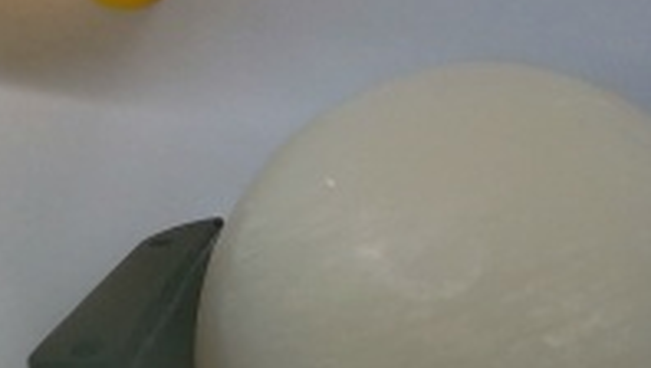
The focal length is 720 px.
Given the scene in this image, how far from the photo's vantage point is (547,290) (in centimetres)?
6.3

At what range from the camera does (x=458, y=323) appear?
0.210 feet

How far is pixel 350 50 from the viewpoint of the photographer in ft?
0.512

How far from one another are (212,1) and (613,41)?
0.293ft

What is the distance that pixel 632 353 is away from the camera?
62mm

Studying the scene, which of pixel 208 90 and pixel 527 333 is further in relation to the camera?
pixel 208 90

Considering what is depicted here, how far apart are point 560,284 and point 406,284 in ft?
0.047

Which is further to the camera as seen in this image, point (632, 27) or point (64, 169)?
point (64, 169)

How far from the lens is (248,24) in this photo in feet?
0.542

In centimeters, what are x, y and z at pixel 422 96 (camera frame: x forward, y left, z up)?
(7.7, -1.1, 0.9)

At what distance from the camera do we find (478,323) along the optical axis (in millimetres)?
64

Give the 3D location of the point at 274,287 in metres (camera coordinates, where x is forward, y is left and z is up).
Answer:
(0.071, 0.005, -0.010)

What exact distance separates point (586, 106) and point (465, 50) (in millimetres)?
77

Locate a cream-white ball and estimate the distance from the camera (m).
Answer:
(484, 336), 0.063 m

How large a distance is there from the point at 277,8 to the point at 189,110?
0.099 feet

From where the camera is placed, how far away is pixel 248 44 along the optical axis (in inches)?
6.43

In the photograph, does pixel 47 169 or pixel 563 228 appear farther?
pixel 47 169

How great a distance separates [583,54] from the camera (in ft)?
0.465
